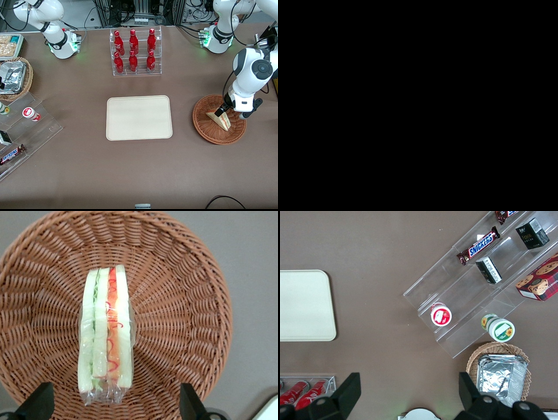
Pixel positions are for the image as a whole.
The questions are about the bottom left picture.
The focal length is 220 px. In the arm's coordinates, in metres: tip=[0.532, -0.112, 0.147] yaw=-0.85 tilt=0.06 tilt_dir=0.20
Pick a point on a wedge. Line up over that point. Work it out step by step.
Wedge: at (106, 334)
Going straight down, the gripper lands at: (119, 374)
Error right in the image ≈ -0.013 m
Error up in the image ≈ 0.032 m
Image right, in the arm's axes = (cos(yaw), sin(yaw)) = (cos(-0.85), sin(-0.85)) = (0.660, -0.751)
Image up, in the arm's axes = (-sin(yaw), cos(yaw)) = (0.751, 0.660)
Move = error right · image right + error up · image up = -0.013 · (0.660, -0.751) + 0.032 · (0.751, 0.660) = (0.015, 0.031) m
Goal = tip + move = (0.532, -0.112) + (0.015, 0.031) = (0.547, -0.081) m
Distance to move = √(0.015² + 0.031²) = 0.034 m
Already lined up (within 0.02 m)? 0.034 ≥ 0.02, so no
